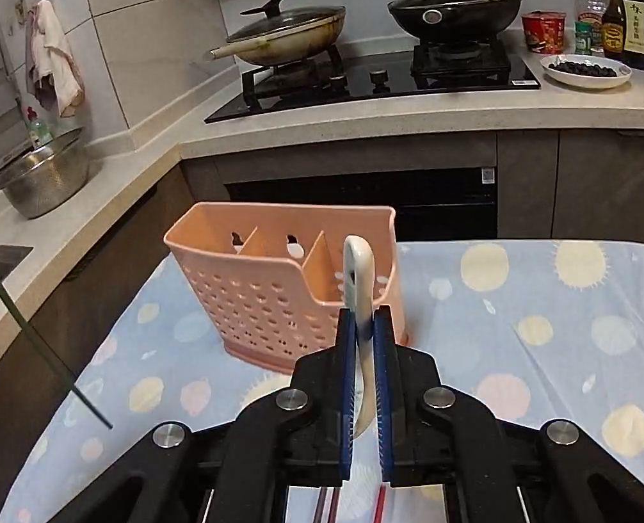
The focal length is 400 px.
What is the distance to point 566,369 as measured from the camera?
11.27 inches

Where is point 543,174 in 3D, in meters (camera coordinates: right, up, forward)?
(0.414, 0.158, 0.648)

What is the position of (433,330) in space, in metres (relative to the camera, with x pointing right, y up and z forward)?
(0.104, -0.067, 0.362)

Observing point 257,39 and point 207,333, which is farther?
point 257,39

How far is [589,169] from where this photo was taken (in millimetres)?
606

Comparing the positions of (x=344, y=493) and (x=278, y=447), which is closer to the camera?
(x=278, y=447)

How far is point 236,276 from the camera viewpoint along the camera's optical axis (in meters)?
0.291

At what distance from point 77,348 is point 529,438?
0.734 metres

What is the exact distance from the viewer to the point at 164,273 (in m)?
0.530

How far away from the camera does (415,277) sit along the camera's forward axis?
0.411 meters

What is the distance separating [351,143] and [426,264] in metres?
0.387

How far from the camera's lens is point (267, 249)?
0.351 meters

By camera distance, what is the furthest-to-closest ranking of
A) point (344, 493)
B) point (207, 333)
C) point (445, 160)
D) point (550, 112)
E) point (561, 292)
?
point (445, 160) > point (550, 112) > point (207, 333) > point (561, 292) > point (344, 493)

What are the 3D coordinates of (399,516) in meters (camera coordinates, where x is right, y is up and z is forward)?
(0.049, -0.185, 0.239)

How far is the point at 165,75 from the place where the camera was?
945 mm

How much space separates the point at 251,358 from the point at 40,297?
1.352ft

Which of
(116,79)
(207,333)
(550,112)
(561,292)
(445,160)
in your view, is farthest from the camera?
(116,79)

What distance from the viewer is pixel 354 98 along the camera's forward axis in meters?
0.755

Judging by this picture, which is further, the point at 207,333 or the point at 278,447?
the point at 207,333

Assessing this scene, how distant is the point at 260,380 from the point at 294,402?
1.000 feet

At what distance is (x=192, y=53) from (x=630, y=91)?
115.4 cm

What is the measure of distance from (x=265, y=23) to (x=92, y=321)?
77.0cm

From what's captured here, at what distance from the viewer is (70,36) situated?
712 mm
